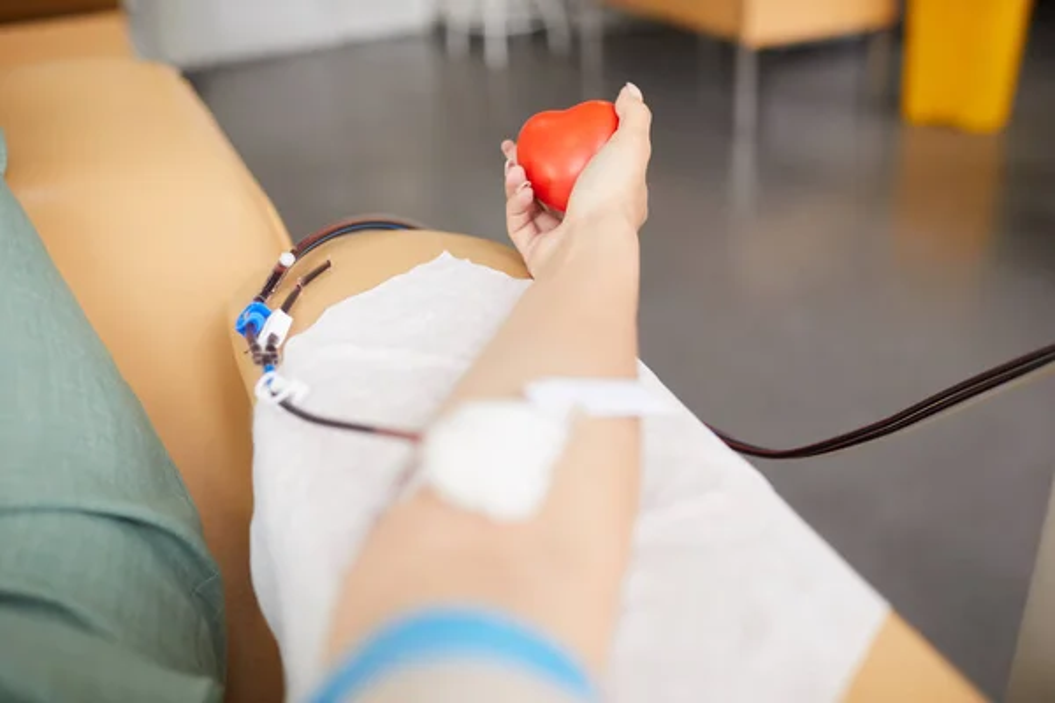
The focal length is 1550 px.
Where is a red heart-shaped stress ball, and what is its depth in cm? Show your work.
Pixel: (563, 148)
Edges: (531, 187), (602, 101)
Apparent size = √((602 - 531)² + (187 - 101)²) = 112 px
Physical size ≈ 6.0 cm
Depth = focal length × physical size / apparent size = 1550 × 6.0 / 112 = 83.0 cm
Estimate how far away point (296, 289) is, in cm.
84.7
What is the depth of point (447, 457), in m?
0.572
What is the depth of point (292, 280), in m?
0.872
